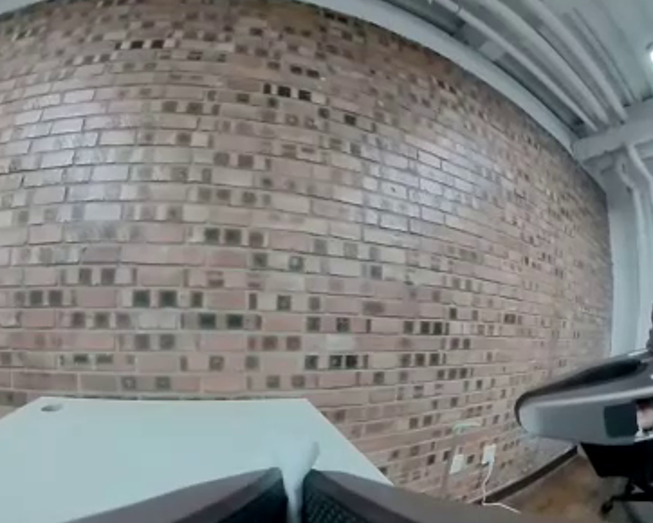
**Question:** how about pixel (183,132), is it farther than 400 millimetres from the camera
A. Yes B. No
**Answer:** A. Yes

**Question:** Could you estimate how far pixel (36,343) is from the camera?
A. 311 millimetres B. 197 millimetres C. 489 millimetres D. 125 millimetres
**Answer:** C. 489 millimetres

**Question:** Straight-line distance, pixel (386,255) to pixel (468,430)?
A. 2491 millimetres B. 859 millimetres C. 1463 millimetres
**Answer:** B. 859 millimetres

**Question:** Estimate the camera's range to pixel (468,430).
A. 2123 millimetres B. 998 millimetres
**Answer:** B. 998 millimetres

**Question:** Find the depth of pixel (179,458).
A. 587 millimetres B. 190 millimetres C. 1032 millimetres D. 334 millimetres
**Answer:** D. 334 millimetres

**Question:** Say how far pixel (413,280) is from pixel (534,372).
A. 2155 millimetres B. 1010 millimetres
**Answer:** B. 1010 millimetres

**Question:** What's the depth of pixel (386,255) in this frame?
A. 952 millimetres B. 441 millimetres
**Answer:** A. 952 millimetres

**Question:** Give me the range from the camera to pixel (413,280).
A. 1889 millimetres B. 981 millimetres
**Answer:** B. 981 millimetres

